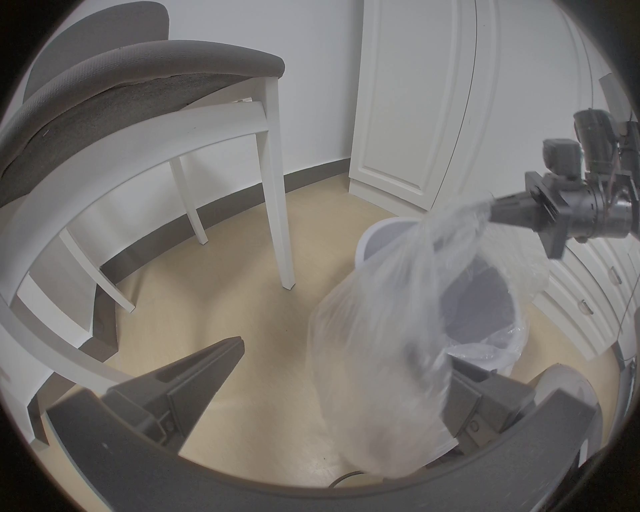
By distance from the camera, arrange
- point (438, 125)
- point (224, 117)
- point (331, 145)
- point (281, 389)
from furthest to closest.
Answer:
point (331, 145) > point (438, 125) > point (281, 389) > point (224, 117)

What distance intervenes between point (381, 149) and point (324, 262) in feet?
1.638

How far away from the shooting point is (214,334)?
1.093ft

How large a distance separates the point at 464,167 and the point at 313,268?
0.584 metres

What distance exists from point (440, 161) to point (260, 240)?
669 millimetres

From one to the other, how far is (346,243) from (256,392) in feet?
1.563

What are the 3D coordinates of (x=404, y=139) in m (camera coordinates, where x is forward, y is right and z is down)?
(0.506, 0.305, -0.419)

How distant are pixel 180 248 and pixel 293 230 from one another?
1.395 ft

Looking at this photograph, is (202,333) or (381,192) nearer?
(202,333)

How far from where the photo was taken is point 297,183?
2.747ft

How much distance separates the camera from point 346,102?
0.734m

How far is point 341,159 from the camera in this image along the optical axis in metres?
0.975

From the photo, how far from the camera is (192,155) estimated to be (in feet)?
1.420

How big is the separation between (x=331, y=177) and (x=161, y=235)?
0.910 meters

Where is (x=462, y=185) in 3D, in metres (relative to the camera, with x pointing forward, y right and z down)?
(0.443, 0.477, -0.237)

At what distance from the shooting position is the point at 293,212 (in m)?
0.694

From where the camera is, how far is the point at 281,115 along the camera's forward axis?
22.32 inches

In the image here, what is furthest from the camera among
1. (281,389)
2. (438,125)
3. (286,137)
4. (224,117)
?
(286,137)

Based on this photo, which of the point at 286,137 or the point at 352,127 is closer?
the point at 286,137

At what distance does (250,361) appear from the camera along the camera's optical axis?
30.3cm

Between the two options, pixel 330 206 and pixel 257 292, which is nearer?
pixel 257 292

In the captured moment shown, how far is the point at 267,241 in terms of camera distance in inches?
22.02

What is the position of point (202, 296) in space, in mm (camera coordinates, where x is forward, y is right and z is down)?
(399, -310, 105)
